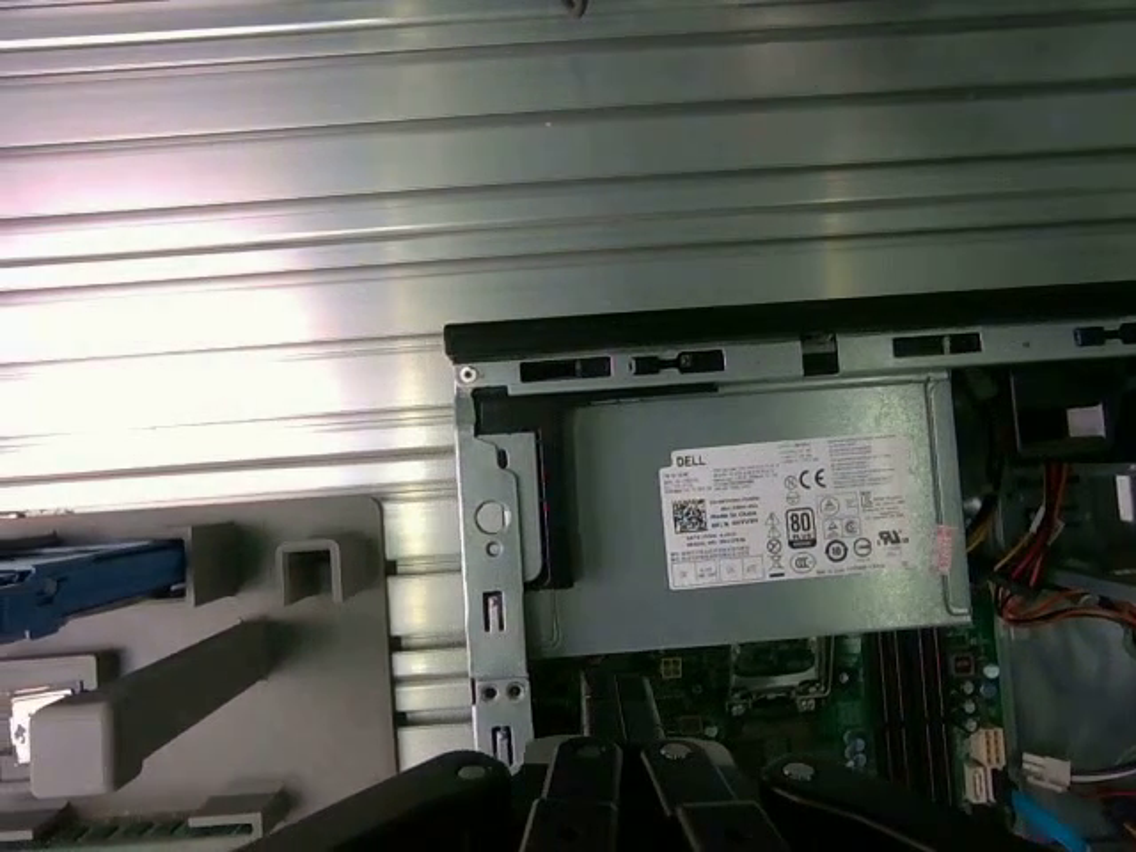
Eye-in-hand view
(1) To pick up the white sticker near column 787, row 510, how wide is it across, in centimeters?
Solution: 4.2cm.
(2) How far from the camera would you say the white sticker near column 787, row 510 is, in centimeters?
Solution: 21.6cm.
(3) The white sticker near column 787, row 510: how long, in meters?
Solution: 0.077m.
